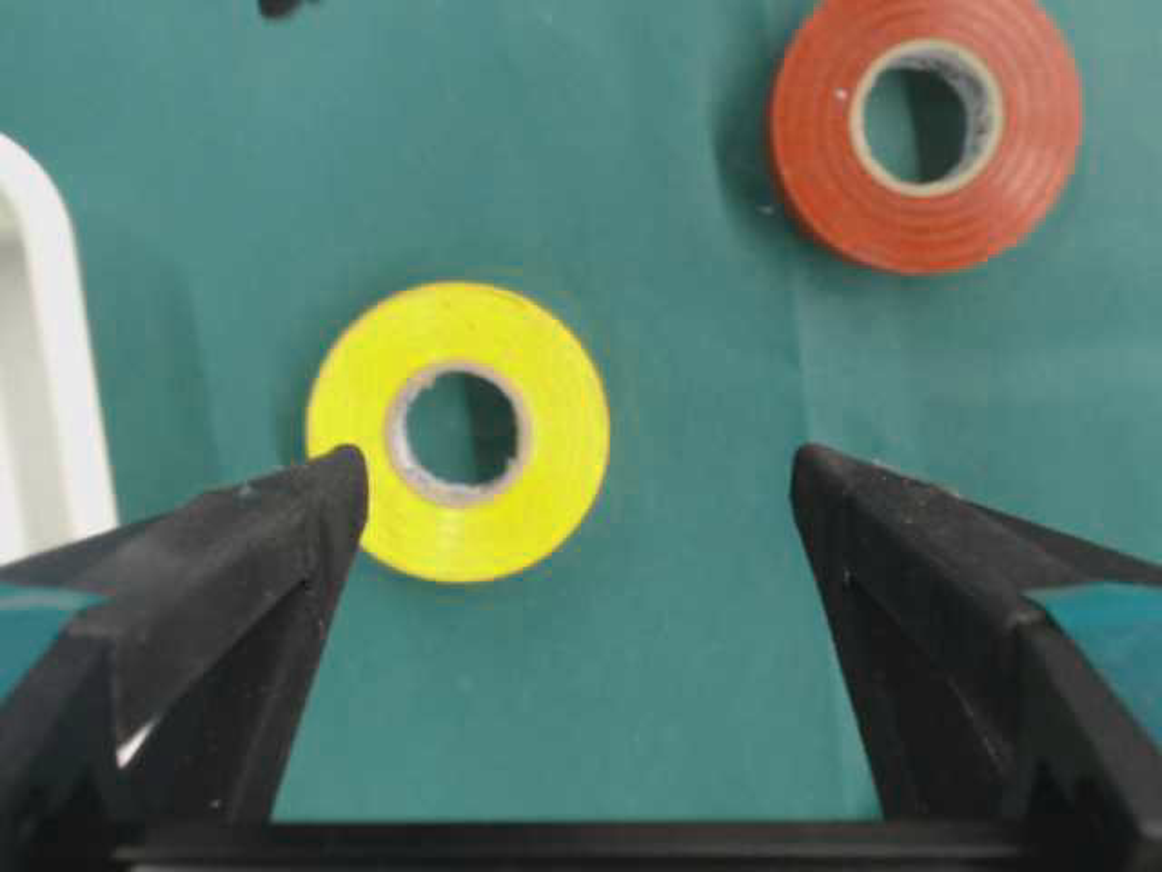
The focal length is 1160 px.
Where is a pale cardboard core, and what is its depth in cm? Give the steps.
Position in the image: (454, 495)
Opposite edges: (385, 435), (531, 435)
Size in pixels = 531 − 385 = 146 px
True size ≈ 3.7 cm
Distance from the camera = focal length × true size / size in pixels = 1160 × 3.7 / 146 = 29.4 cm
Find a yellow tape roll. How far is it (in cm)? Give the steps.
Position in the image: (442, 531)
Opposite edges: (389, 300), (538, 560)
Size in pixels = √((538 − 389)² + (560 − 300)²) = 300 px
True size ≈ 7.4 cm
Distance from the camera = focal length × true size / size in pixels = 1160 × 7.4 / 300 = 28.6 cm
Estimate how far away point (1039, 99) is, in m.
0.28
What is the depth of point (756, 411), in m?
0.30
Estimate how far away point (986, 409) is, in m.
0.30
